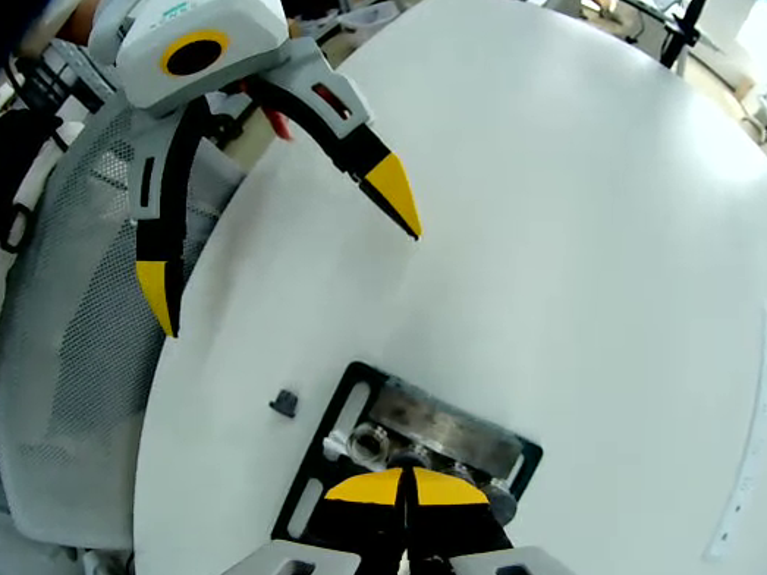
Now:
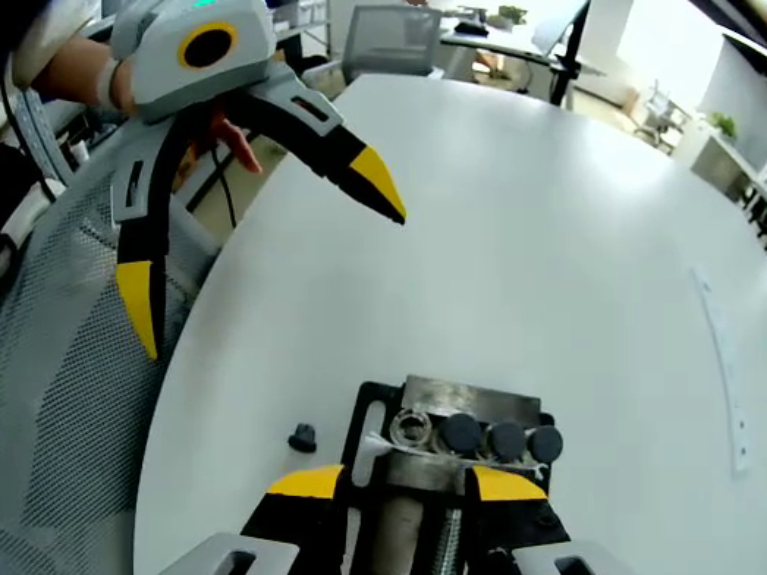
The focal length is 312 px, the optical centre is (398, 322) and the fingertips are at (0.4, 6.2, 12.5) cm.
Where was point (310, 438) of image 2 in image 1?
[290, 408]
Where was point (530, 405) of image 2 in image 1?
[507, 451]
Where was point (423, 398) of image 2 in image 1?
[392, 414]
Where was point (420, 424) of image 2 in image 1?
[377, 444]
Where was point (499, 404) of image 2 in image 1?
[473, 442]
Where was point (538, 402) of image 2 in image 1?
[519, 450]
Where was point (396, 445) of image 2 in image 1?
[350, 454]
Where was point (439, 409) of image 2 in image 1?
[405, 430]
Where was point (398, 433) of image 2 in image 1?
[355, 444]
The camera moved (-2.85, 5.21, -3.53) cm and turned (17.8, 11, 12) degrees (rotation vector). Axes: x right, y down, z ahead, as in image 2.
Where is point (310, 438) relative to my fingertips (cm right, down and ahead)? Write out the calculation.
In image 1: (290, 408)
Lens distortion: small
Corrected for the turn = (290, 408) rotated by (-17.8, -11, -12) degrees = (229, 577)
Shift in y = 577 - 438 = 139 px
Pixels from centre = 577 - 322 = 255 px
Depth = (focal length * move down - pixels from centre * move ahead) / shift = (312 * 5.21 - 255 * (-3.53)) / 139 = (1625.52 - (-900.15)) / 139 = 2525.67 / 139 = 18.2 cm
Right of the camera ≈ -5.5 cm
Down from the camera ≈ 7.4 cm
Offset = (right, down, depth) - fingertips = (-5.5, 7.4, 18.2) - (0.4, 6.2, 12.5) = (-5.9, 1.2, 5.7) cm
Between the fingers? no
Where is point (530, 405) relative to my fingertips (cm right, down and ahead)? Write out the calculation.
In image 1: (507, 451)
Lens distortion: significant, but it mostly cancels in the depth
Corrected for the turn = (507, 451) rotated by (-17.8, -11, -12) degrees = (495, 547)
Shift in y = 547 - 405 = 142 px
Pixels from centre = 547 - 322 = 225 px
Depth = (focal length * move down - pixels from centre * move ahead) / shift = (312 * 5.21 - 225 * (-3.53)) / 142 = (1625.52 - (-794.25)) / 142 = 2419.77 / 142 = 17.0 cm
Right of the camera ≈ 7.9 cm
Down from the camera ≈ 5.0 cm
Offset = (right, down, depth) - fingertips = (7.9, 5.0, 17.0) - (0.4, 6.2, 12.5) = (7.5, -1.2, 4.5) cm
Between the fingers? no
